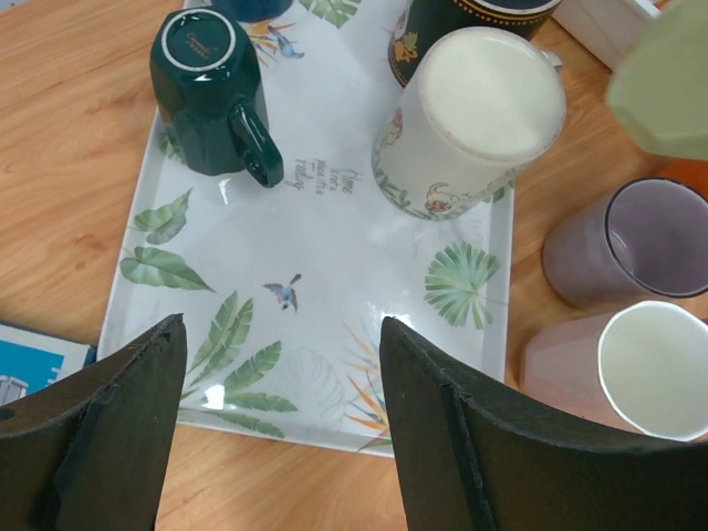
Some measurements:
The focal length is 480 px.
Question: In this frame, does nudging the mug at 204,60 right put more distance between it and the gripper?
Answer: No

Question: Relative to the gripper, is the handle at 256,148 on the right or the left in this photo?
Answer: Left

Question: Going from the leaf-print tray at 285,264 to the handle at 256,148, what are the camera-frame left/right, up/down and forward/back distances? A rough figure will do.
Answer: Left by 2 cm, up by 8 cm, back by 5 cm

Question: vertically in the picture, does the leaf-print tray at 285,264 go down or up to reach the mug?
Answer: Up

